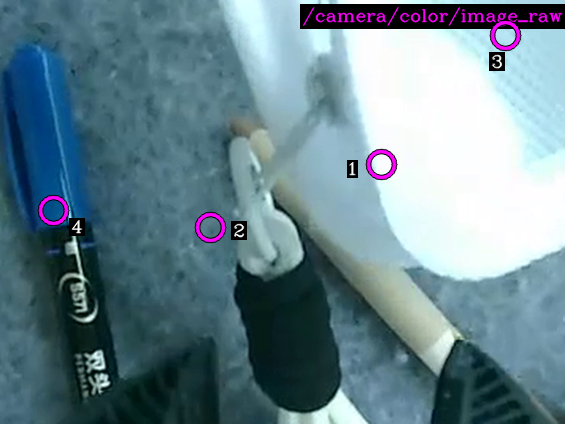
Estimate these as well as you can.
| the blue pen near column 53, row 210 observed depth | 0.153 m |
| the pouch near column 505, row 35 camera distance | 0.179 m |
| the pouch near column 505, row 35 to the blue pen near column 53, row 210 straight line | 0.116 m |
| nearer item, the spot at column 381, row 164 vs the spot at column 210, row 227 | The spot at column 381, row 164 |
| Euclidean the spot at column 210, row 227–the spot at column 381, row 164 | 0.071 m |
